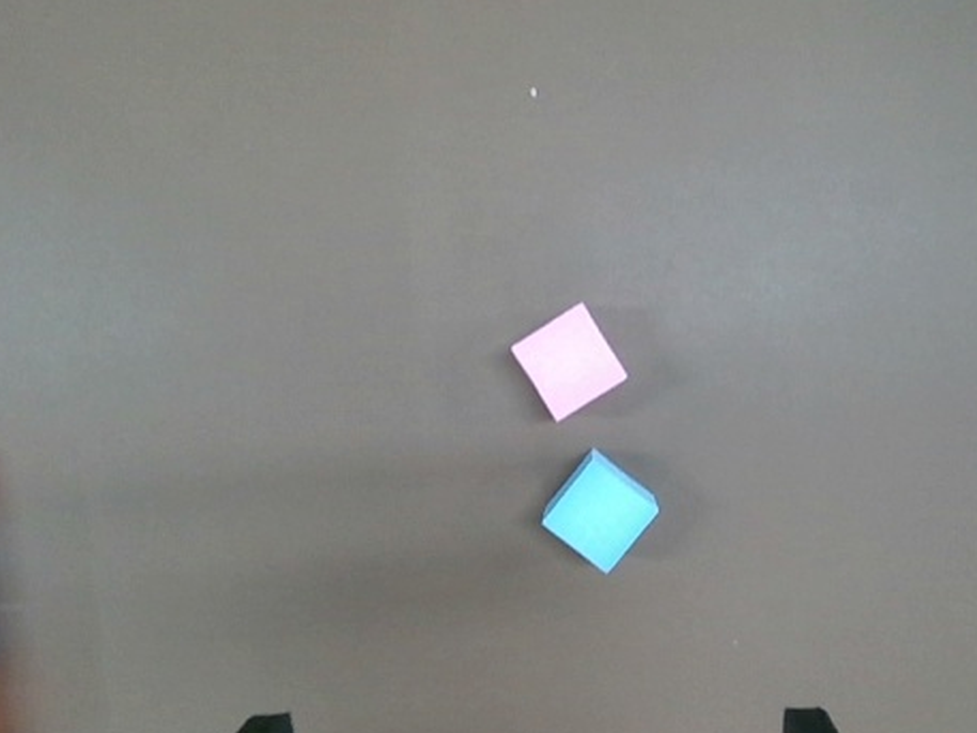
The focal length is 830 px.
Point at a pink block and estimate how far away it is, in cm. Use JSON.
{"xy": [569, 362], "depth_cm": 57.8}
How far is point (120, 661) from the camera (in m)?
0.665
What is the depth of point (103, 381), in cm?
64.2
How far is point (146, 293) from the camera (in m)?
0.634
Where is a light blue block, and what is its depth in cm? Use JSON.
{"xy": [601, 507], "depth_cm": 58.8}
